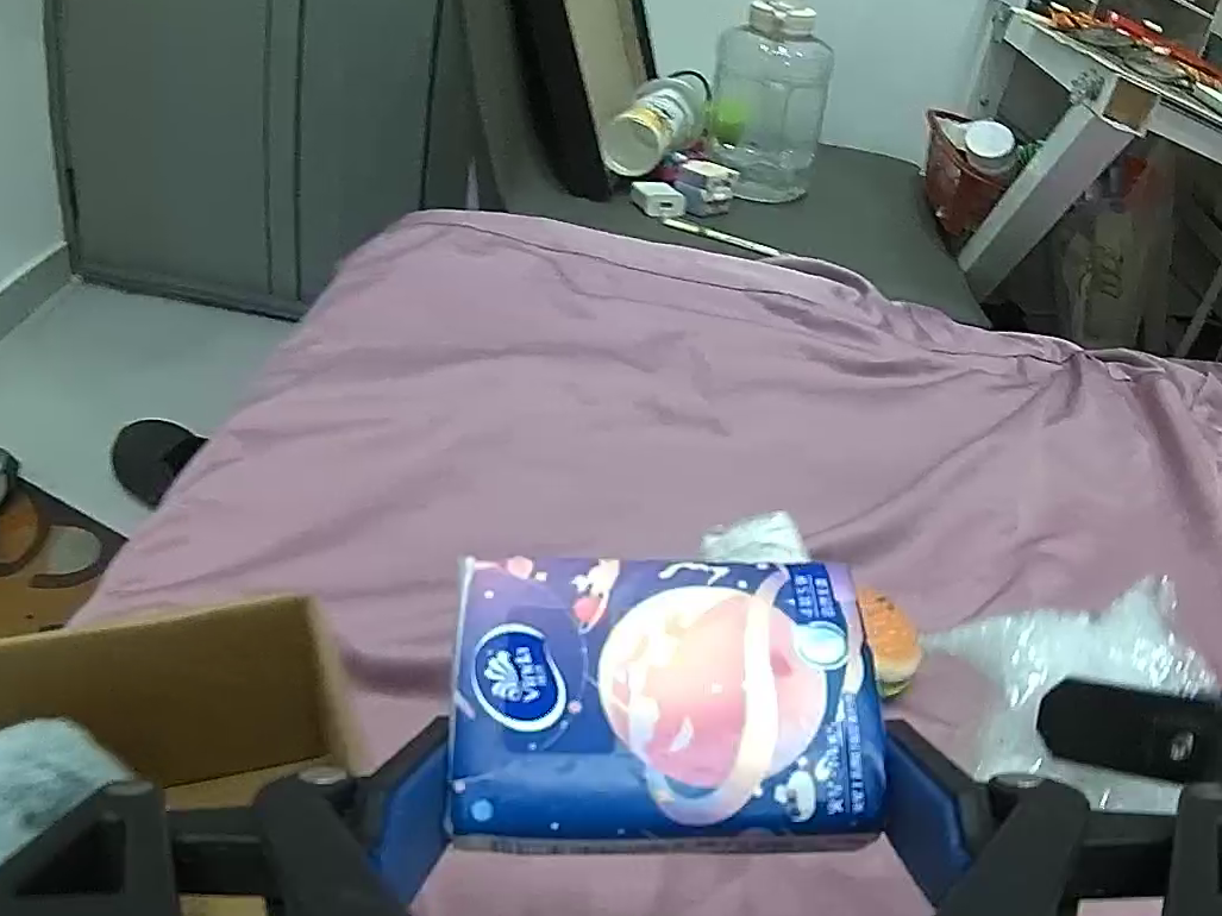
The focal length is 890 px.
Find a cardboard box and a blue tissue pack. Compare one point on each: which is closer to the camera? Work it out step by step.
Cardboard box: at (211, 701), depth ≈ 26.5 cm
Blue tissue pack: at (627, 701), depth ≈ 13.2 cm
Depths: 13.2 < 26.5
Answer: blue tissue pack
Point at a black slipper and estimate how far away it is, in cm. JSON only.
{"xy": [151, 449], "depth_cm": 97.6}
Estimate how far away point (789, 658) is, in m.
0.138
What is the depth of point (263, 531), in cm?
38.5
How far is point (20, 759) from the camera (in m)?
0.203
